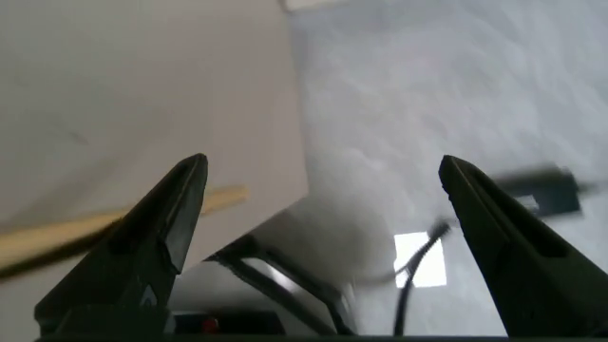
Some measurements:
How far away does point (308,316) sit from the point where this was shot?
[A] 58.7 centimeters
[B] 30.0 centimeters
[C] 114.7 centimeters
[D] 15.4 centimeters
A
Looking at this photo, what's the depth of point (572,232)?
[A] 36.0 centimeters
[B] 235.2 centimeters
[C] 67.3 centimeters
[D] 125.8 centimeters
C
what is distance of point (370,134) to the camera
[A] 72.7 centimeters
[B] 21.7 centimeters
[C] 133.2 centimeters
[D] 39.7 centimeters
A
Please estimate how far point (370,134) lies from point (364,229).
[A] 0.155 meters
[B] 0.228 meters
B
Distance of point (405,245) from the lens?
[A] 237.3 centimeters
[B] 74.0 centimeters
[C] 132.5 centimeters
B
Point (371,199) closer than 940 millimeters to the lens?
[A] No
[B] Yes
B
